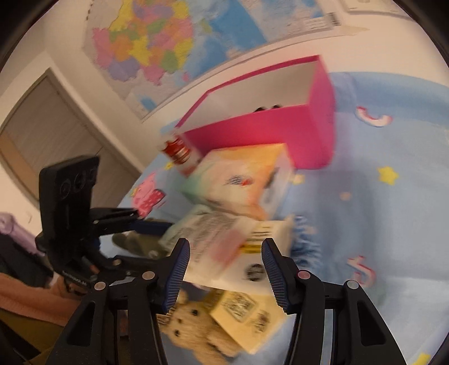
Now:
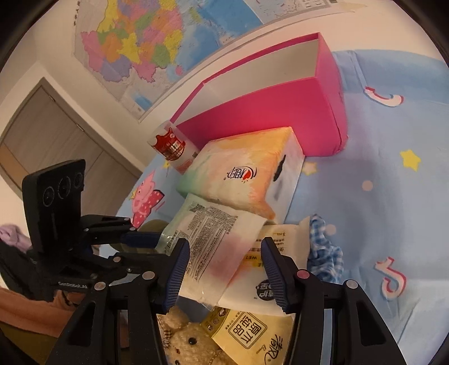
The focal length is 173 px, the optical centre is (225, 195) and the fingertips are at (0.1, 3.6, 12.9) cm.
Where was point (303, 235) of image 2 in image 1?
[288, 229]
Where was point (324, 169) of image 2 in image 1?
[310, 180]
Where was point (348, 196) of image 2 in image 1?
[328, 204]
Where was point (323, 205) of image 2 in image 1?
[306, 210]
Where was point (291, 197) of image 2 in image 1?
[280, 201]
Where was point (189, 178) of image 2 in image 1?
[192, 182]
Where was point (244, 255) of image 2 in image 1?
[238, 245]
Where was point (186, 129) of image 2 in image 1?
[192, 137]
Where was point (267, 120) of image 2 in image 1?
[265, 136]
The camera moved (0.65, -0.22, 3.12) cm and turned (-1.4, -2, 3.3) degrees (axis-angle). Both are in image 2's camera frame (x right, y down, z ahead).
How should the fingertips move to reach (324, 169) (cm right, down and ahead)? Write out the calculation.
Same point in image 1: (310, 180)
Lens distortion: too large to triangulate
Depth ≈ 15.4 cm
Right of the camera ≈ 10.0 cm
Down from the camera ≈ -2.7 cm
From the fingertips = (right, down, depth) - fingertips = (10.0, -2.7, 15.4) - (0.1, 3.6, 12.9) = (9.9, -6.3, 2.5) cm
Would closing now pinch that exact spot? no
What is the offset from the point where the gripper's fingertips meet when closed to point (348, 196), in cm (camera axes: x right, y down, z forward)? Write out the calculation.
Same point in image 1: (328, 204)
Lens distortion: too large to triangulate
Depth ≈ 12.4 cm
Right of the camera ≈ 10.7 cm
Down from the camera ≈ 0.1 cm
From the fingertips = (right, down, depth) - fingertips = (10.7, 0.1, 12.4) - (0.1, 3.6, 12.9) = (10.6, -3.5, -0.5) cm
Would closing now pinch that exact spot? no
